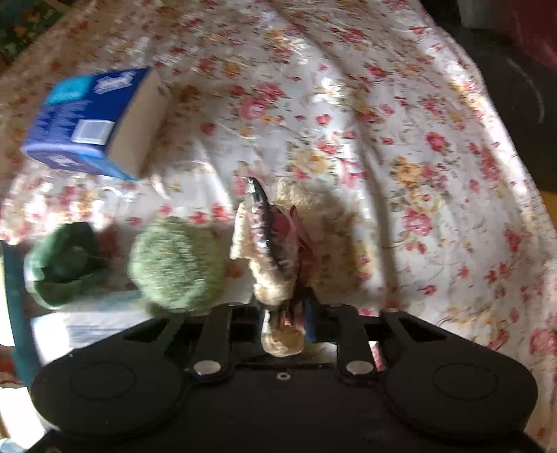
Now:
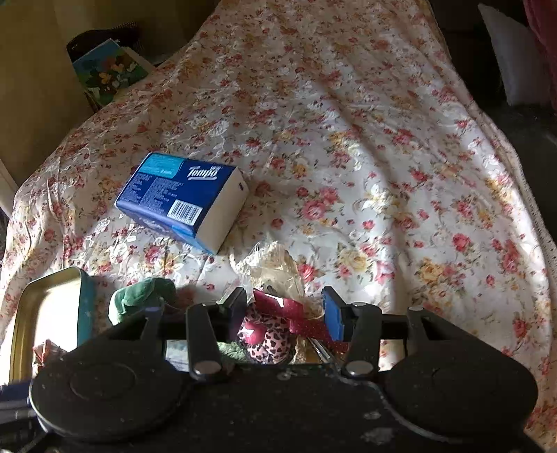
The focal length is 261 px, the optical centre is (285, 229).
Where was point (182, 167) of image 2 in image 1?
[91, 84]
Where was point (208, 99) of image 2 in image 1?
[127, 20]
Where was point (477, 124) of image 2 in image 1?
[435, 33]
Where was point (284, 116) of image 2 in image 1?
[213, 22]
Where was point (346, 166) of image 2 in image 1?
[289, 60]
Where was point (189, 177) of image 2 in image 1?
[98, 90]
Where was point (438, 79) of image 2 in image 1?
out of view
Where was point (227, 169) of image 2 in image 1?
[143, 72]
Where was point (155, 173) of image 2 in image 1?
[61, 99]
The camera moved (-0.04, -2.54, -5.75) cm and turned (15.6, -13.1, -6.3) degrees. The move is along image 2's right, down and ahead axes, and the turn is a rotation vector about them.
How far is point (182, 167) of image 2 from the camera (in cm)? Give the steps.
Same point in image 1: (91, 84)
Lens distortion: too large to triangulate
Estimated depth ≈ 29.1 cm
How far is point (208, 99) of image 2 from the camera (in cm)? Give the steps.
Same point in image 1: (127, 20)
Lens distortion: too large to triangulate
Estimated depth ≈ 49.5 cm
